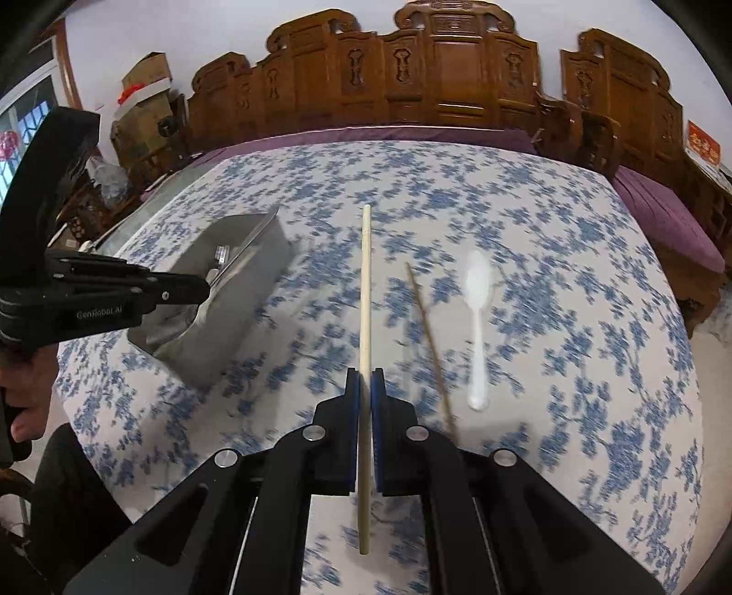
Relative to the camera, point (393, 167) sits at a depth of 0.471 m.
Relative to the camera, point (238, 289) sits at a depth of 0.253 m.
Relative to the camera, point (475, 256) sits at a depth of 0.291 m.
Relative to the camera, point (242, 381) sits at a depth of 0.236 m.
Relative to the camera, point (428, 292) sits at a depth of 0.270 m.
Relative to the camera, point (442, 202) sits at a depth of 0.371 m.
